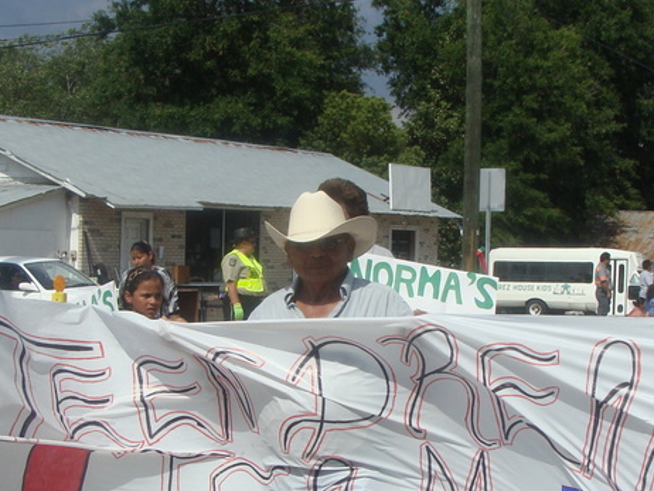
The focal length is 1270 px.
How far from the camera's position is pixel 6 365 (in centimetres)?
422

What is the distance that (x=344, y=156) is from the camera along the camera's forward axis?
47502 mm

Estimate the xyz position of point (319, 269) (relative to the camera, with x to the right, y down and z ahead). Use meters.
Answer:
(-0.03, 0.08, 4.30)

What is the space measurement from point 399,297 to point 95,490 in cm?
127

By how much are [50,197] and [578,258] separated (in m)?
18.5

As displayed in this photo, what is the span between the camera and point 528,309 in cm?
4026

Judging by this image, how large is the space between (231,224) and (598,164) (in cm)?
2450

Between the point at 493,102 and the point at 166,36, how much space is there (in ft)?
50.6

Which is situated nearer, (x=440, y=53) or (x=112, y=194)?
(x=112, y=194)

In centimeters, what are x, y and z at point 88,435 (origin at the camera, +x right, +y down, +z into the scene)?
(-82, 65, 432)

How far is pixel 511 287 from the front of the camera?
40.4 m

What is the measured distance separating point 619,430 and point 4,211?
24.1 m

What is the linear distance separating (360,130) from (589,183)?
11.1m

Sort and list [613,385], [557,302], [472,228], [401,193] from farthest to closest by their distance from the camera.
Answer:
[557,302] → [472,228] → [401,193] → [613,385]

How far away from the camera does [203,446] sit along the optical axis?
439cm

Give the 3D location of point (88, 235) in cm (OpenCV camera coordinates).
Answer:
(-525, -21, 2803)

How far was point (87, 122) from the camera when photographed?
66.2m

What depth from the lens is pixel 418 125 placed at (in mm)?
51056

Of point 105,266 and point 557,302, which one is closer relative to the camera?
point 105,266

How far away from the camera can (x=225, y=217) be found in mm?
31559

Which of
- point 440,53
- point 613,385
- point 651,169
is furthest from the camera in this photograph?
point 651,169

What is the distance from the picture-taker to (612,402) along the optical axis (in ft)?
13.0

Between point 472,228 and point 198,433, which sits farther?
point 472,228
